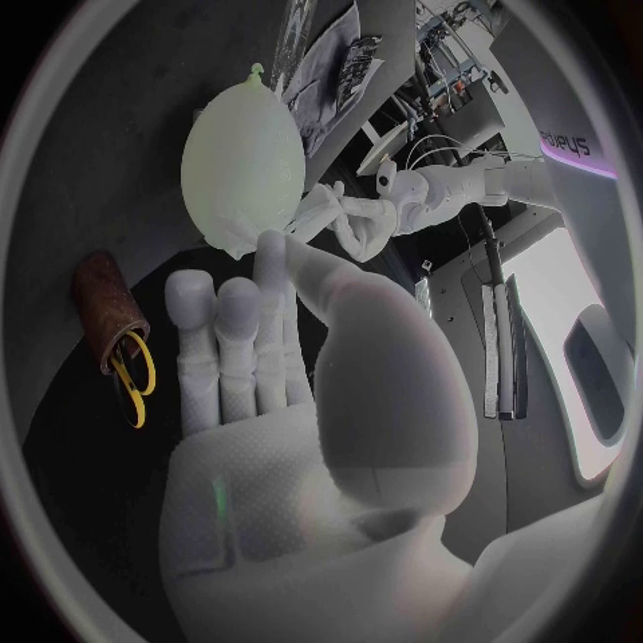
Estimate depth: the point at column 319, row 127.
=> 0.340 meters
Between the point at column 319, row 127 and the point at column 326, row 127, how far is it?
=> 0.024 meters
Guess how far the point at column 326, row 127 is from the lens.
=> 0.351 meters
